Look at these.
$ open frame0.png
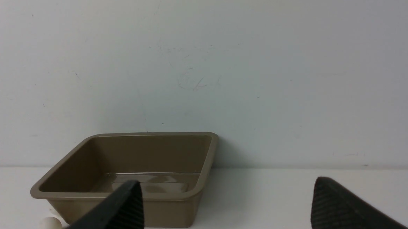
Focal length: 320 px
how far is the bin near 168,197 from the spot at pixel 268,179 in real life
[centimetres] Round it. 25
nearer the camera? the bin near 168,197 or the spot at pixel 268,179 bin near 168,197
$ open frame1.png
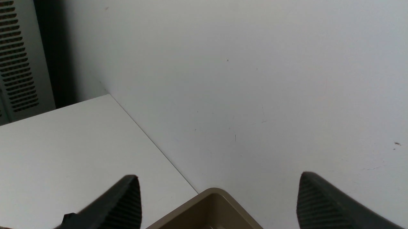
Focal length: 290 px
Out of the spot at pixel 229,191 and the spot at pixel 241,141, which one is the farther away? spot at pixel 229,191
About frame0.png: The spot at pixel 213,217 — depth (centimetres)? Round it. 57
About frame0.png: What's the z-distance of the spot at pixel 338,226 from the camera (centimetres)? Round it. 9
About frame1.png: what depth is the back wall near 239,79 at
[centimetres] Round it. 48
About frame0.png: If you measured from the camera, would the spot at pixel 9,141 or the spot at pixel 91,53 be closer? spot at pixel 91,53
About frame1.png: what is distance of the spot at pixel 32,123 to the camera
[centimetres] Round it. 79
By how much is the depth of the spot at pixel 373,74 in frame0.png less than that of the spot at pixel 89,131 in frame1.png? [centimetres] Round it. 22
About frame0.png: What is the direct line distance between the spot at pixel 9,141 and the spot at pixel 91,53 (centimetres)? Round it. 35
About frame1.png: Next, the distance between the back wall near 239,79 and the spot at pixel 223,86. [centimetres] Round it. 4
